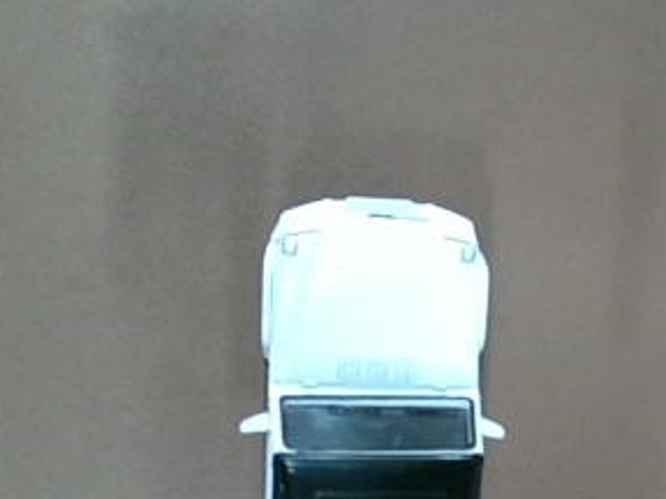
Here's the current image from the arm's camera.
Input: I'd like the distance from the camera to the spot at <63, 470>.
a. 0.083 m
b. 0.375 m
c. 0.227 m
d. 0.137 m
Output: c. 0.227 m
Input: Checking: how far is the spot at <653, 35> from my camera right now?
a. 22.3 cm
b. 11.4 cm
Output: a. 22.3 cm
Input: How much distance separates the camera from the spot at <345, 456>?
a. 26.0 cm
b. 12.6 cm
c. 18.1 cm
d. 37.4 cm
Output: c. 18.1 cm
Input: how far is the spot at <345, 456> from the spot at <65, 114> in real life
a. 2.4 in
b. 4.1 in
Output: b. 4.1 in
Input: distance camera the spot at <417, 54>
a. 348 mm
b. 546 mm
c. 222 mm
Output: c. 222 mm
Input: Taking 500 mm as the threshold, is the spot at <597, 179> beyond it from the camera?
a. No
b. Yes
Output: a. No
